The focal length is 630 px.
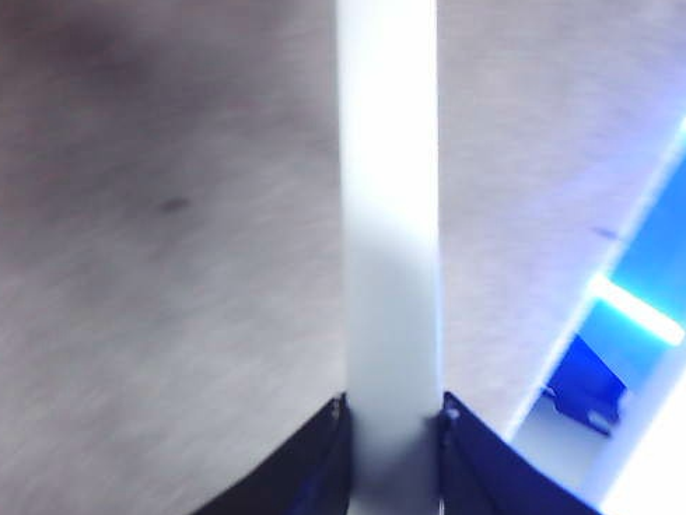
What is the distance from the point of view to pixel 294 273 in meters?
0.24

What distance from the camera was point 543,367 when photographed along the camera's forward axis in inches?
9.31

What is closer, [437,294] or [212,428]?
[437,294]

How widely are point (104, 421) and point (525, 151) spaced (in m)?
0.19

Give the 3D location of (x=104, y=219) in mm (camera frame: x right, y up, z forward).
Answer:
(-85, 14, 236)

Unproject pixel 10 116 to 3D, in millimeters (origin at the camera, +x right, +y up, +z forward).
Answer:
(-114, 48, 234)

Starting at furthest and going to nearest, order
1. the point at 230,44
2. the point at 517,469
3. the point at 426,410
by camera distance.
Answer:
the point at 230,44, the point at 426,410, the point at 517,469

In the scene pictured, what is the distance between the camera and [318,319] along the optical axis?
0.24 metres

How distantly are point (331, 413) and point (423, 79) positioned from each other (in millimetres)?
63

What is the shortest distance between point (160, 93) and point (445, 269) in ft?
0.39

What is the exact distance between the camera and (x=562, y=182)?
229mm

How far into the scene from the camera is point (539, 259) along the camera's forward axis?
23.2 cm

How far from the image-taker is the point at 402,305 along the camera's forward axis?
0.11m

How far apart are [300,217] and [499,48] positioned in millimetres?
93

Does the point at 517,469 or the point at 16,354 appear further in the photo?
the point at 16,354

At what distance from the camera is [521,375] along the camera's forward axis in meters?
0.24

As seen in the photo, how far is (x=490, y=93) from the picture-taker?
226 mm

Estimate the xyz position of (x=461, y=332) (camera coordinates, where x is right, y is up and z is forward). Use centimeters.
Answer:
(4.5, -2.8, 23.6)

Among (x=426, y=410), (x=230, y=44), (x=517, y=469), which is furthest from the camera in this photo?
(x=230, y=44)

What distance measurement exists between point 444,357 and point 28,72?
0.582 feet

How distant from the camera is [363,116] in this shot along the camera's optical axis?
0.12 metres

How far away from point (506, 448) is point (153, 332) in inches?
6.71

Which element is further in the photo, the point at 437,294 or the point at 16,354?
the point at 16,354
